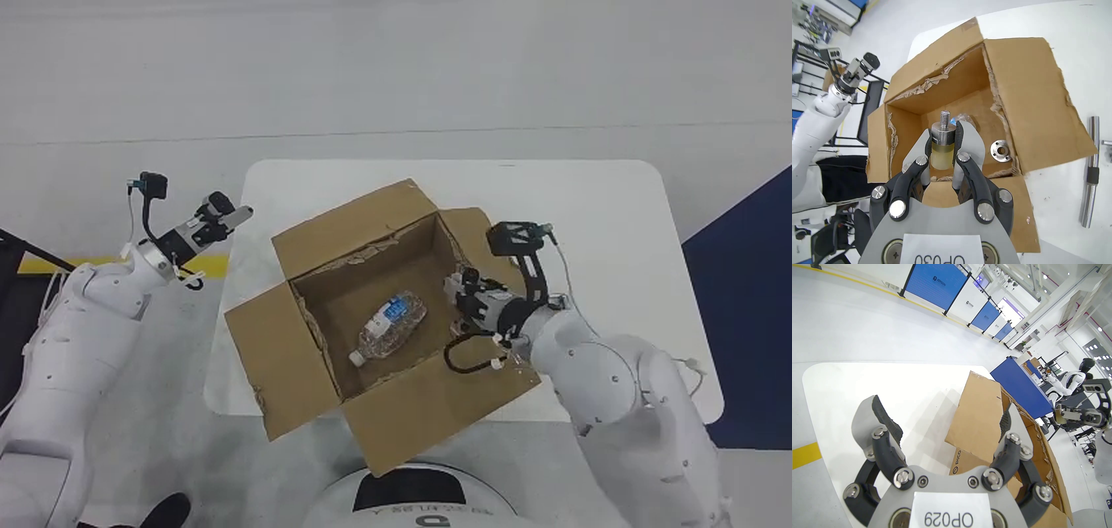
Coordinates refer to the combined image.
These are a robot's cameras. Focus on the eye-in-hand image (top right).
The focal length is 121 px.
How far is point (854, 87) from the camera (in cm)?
42.3
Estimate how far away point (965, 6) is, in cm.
124.9
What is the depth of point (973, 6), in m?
1.185
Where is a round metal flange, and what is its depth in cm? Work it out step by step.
Pixel: (1001, 151)
Edges: (996, 140), (1003, 162)
Span in pixels = sqrt((1003 - 996)^2 + (162 - 140)^2) = 23 px
Physical span: about 5.9 cm
Distance = focal length * physical span / span in pixels = 121 * 5.9 / 23 = 31.0 cm
